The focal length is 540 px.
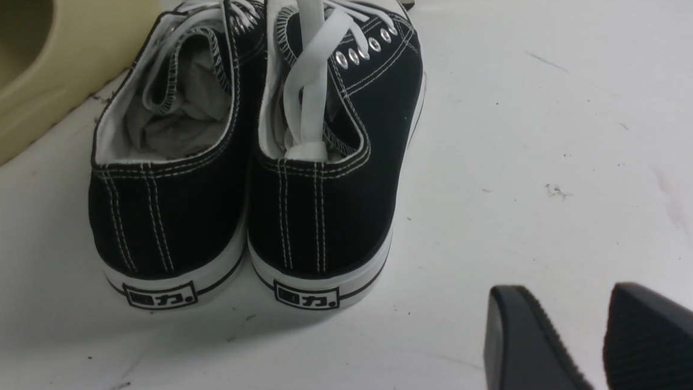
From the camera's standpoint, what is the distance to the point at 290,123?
0.848 feet

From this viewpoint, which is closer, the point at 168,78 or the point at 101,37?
the point at 168,78

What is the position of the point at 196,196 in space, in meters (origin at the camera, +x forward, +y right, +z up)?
(0.233, -0.064, -0.001)

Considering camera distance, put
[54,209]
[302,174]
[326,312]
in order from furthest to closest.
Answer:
[54,209] > [326,312] > [302,174]

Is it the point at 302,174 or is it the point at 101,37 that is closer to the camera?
the point at 302,174

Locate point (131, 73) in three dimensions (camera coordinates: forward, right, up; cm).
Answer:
(29.3, -11.5, 6.5)

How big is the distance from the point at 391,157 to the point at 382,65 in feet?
0.182

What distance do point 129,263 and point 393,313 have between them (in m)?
0.125

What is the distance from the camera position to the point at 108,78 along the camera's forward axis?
403 millimetres

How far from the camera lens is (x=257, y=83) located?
275 millimetres

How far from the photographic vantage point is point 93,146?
24.5 centimetres

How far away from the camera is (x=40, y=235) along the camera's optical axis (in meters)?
0.319

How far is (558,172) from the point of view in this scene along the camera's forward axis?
0.332 meters

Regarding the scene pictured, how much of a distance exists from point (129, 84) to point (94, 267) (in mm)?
102

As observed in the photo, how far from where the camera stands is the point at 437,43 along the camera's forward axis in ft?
1.485

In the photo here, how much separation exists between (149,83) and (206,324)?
0.428ft

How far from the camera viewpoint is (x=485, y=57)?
0.432 meters

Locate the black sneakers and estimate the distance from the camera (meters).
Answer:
(317, 212), 0.229 meters
